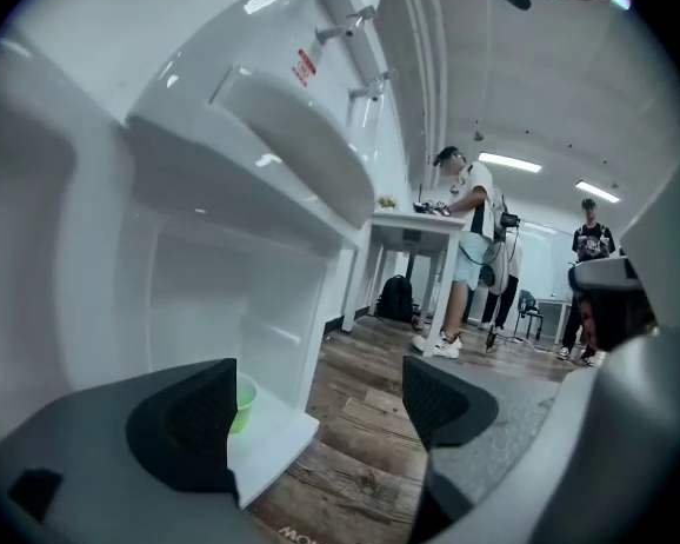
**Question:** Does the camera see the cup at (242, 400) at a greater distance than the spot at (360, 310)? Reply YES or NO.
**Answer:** NO

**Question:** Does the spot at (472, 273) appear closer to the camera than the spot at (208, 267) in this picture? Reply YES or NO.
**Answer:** NO

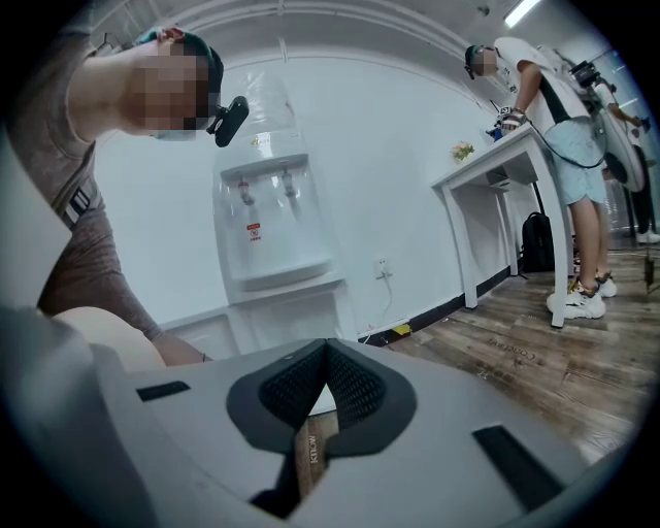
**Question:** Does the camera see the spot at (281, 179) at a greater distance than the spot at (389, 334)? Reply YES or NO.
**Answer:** NO

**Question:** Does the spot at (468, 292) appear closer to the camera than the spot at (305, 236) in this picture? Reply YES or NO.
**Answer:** NO

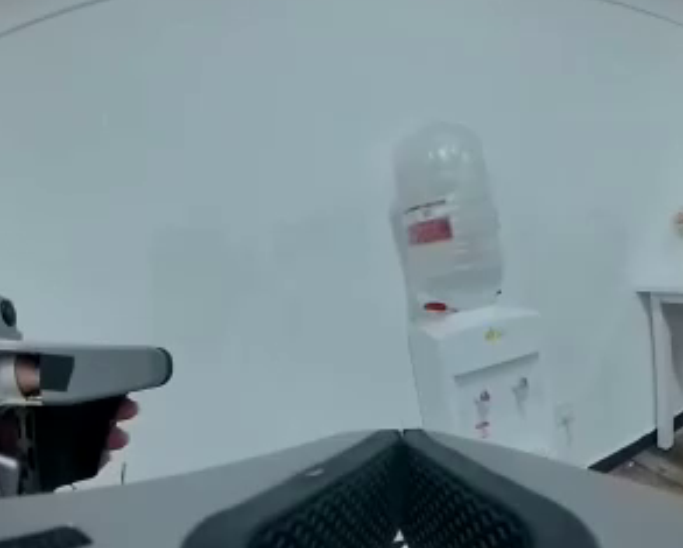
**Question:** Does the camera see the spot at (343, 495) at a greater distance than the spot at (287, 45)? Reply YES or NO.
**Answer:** NO

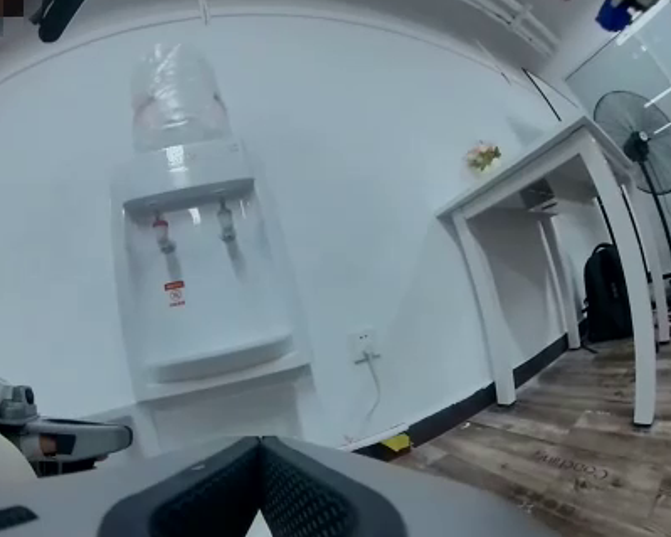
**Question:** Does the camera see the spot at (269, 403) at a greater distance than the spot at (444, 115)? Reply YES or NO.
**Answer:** NO

